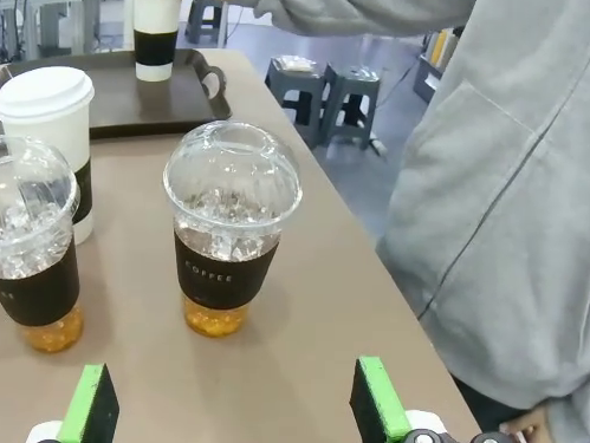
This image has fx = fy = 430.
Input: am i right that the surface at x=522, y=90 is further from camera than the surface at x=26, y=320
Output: Yes.
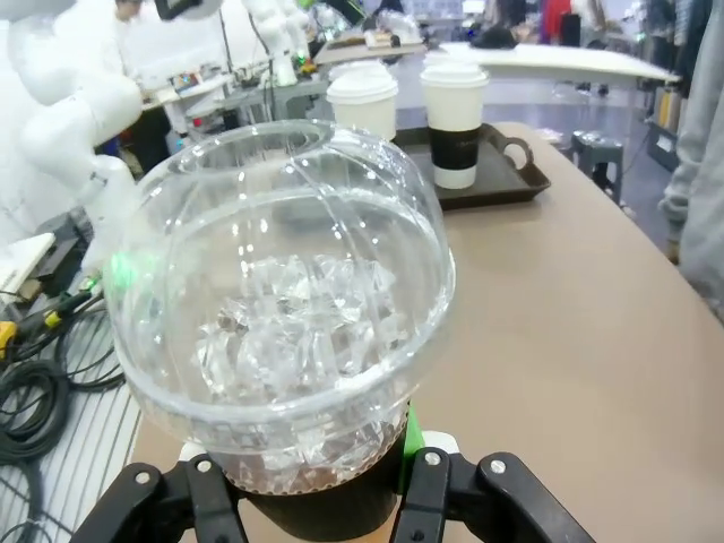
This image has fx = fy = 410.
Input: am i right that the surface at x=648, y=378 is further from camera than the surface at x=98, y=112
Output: No.
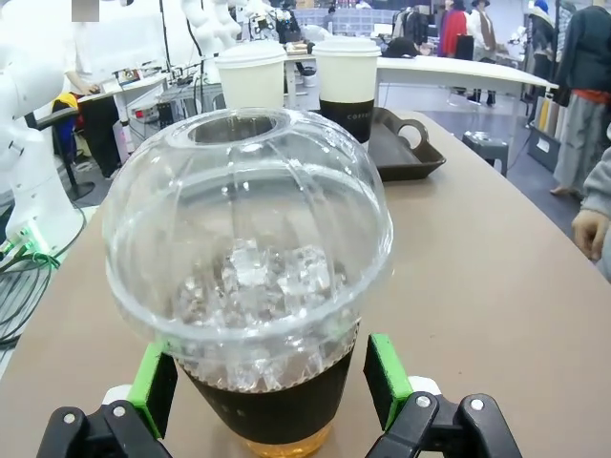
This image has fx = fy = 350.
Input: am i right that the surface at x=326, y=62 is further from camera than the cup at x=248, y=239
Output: Yes.
